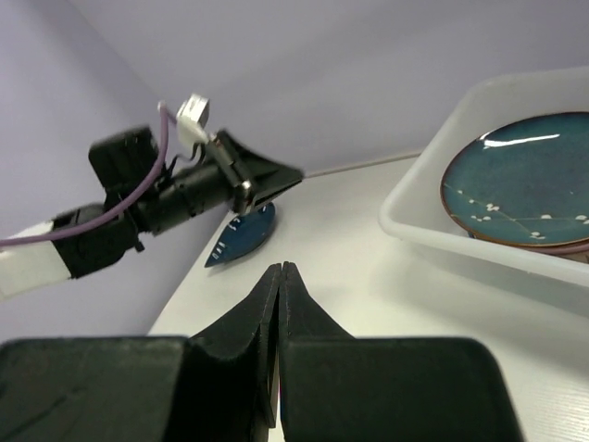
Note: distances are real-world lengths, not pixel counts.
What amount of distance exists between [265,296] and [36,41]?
93.4cm

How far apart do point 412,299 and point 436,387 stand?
509 mm

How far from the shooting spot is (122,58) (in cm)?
88.9

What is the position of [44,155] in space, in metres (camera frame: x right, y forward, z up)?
(-0.521, 0.759, 0.137)

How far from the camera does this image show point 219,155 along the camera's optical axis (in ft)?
1.398

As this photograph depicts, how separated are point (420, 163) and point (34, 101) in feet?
2.530

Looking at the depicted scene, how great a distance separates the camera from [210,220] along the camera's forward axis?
3.480 ft

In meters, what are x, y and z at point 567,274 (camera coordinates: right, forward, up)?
(0.224, 0.296, -0.044)

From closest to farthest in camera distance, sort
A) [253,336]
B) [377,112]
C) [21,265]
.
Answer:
[253,336], [21,265], [377,112]

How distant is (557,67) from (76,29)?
0.947 metres

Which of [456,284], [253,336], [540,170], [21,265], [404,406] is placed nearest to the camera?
[404,406]

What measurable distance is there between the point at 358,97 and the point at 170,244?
0.597 m

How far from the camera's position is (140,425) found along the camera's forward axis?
29 millimetres

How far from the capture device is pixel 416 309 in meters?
0.493

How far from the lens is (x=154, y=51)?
0.829 metres

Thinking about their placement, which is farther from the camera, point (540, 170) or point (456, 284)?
point (456, 284)

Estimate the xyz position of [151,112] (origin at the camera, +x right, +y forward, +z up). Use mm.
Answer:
(-370, 943, 280)

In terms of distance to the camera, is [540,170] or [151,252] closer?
[540,170]

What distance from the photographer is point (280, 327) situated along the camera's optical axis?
8.3 cm

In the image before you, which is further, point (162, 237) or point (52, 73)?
point (162, 237)

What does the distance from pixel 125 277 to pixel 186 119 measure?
0.563 metres

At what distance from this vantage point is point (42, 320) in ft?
2.414

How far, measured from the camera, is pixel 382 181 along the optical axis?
0.728m
